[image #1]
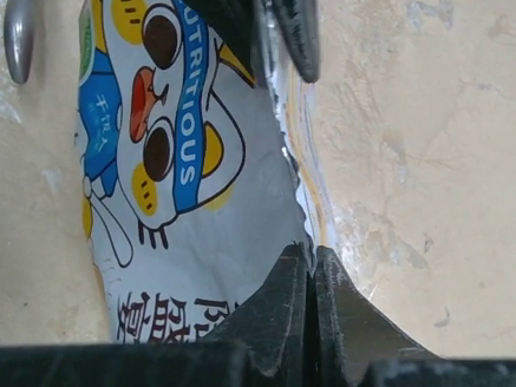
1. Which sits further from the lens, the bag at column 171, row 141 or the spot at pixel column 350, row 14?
The spot at pixel column 350, row 14
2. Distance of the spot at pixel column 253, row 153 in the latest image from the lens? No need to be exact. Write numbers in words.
Seventeen centimetres
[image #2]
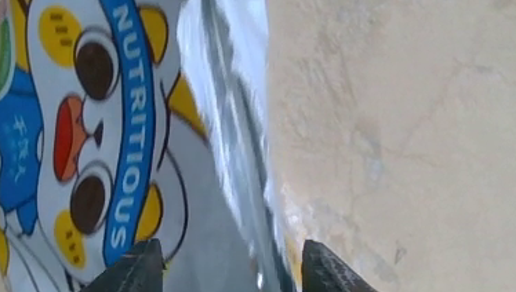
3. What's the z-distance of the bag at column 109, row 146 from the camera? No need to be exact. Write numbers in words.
Twenty centimetres
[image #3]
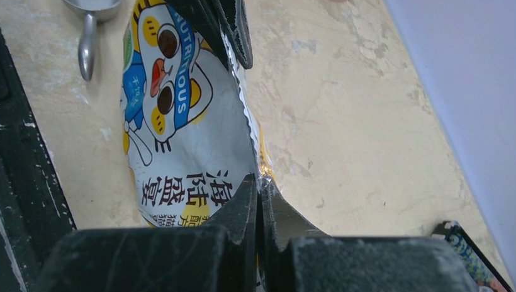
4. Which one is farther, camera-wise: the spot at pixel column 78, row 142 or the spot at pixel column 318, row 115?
The spot at pixel column 318, row 115
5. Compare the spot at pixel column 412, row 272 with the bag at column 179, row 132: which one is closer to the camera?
The spot at pixel column 412, row 272
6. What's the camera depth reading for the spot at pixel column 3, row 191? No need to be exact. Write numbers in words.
Thirty-two centimetres
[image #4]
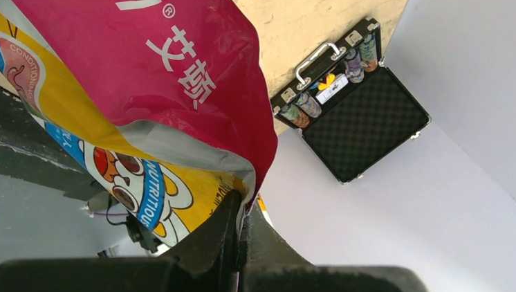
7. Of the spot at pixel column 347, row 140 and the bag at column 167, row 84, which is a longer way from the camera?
The spot at pixel column 347, row 140
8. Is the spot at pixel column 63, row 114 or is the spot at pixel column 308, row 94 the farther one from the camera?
The spot at pixel column 308, row 94
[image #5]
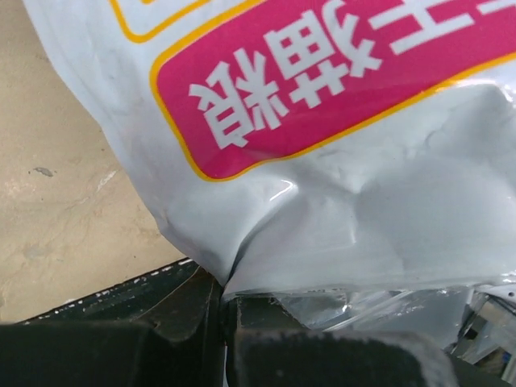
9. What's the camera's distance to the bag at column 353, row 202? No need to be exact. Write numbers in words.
Nine centimetres
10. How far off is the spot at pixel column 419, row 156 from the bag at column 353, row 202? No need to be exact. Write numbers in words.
Two centimetres
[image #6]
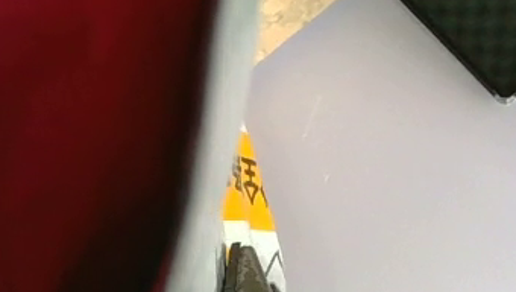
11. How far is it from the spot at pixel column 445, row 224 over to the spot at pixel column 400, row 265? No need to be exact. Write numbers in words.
Seven centimetres
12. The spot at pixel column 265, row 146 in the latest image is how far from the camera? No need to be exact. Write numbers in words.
Eighty-seven centimetres
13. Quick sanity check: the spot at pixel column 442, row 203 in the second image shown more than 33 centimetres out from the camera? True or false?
True
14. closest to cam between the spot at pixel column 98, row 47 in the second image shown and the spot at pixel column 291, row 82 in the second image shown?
The spot at pixel column 98, row 47 in the second image shown
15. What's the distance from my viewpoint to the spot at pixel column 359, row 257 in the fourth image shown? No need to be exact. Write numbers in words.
Eighty-two centimetres
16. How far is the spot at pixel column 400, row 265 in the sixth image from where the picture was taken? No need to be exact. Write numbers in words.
Eighty-two centimetres
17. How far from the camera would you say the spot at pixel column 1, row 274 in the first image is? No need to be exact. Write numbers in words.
Thirty-eight centimetres
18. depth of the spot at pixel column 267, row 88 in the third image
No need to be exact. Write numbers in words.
Forty-seven centimetres
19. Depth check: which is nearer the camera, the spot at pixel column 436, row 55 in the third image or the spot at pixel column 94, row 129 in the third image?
The spot at pixel column 94, row 129 in the third image
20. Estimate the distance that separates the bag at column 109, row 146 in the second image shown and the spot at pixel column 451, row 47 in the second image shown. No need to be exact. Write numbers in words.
Thirty-seven centimetres
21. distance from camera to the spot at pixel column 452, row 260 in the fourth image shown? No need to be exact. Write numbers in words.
Seventy-nine centimetres
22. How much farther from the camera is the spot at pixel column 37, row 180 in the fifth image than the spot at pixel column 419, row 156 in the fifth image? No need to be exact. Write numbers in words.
Twenty centimetres
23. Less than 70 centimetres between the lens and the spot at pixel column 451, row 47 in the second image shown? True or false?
True
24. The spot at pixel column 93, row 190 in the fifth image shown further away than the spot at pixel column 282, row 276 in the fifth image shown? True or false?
True
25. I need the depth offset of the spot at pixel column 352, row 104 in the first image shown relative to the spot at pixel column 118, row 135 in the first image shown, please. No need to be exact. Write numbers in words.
Twenty centimetres
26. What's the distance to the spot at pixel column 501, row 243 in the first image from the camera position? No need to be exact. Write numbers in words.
Forty-seven centimetres
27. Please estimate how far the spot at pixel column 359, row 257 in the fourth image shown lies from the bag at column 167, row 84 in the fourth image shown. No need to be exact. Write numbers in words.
Eighty-three centimetres
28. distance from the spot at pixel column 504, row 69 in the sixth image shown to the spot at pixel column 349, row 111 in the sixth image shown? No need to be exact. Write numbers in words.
Twenty centimetres
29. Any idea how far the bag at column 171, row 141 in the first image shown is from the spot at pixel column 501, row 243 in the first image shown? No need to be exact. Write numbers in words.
Thirty-eight centimetres
